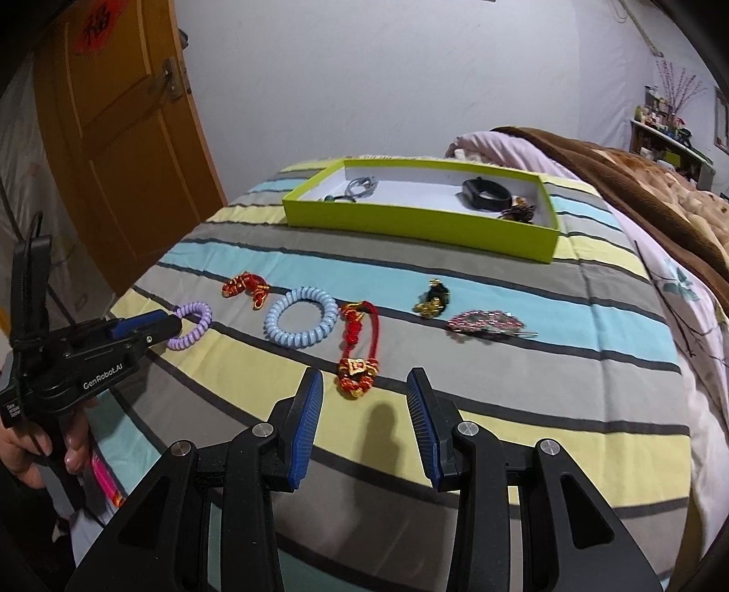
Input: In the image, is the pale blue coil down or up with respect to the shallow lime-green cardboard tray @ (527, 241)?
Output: down
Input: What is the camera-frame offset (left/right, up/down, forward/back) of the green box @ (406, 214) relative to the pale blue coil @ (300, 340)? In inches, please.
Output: 3.1 inches right, then 4.1 inches up, then 2.2 inches forward
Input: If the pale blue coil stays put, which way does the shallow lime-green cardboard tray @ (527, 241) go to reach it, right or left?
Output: left
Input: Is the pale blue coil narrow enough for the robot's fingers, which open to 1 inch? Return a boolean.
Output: false
